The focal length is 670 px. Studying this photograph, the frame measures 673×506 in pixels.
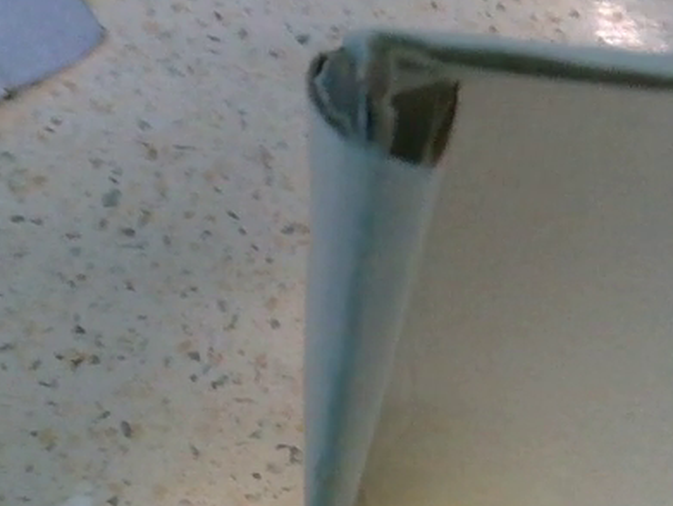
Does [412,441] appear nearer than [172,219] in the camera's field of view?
Yes

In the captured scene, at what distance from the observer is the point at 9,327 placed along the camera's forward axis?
146 millimetres

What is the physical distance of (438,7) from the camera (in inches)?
7.04

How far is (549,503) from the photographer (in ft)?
0.428

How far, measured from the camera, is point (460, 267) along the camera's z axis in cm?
14.1

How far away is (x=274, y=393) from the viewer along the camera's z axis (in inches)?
5.65

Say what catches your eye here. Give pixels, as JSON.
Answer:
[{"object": "upright wall", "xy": [345, 377]}]

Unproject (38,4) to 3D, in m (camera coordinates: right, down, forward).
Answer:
(-0.075, -0.062, 0.169)

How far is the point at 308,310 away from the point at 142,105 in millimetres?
66

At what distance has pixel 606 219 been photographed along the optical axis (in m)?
0.143

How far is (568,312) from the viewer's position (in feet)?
0.457

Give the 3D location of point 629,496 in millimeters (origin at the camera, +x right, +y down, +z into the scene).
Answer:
(58, 48, 131)

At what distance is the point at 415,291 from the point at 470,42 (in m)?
0.070

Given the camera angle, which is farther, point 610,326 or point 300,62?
point 300,62

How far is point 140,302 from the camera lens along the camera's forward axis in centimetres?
14.9

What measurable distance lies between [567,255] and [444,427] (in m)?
0.044

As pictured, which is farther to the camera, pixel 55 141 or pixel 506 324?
pixel 55 141

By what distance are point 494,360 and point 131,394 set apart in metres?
0.077
